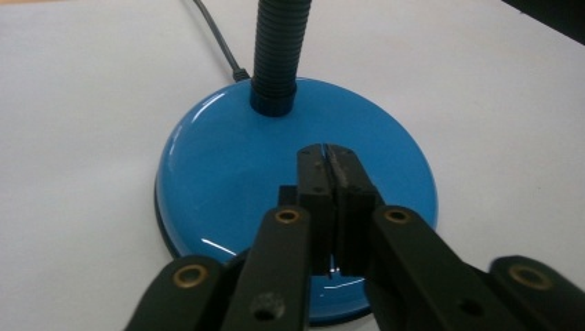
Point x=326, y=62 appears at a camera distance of 246 mm.
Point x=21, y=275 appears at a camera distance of 118 mm.
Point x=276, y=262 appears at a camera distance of 56 mm.
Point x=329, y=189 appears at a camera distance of 80 mm.
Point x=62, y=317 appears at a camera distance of 111 mm.
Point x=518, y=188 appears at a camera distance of 189 mm.
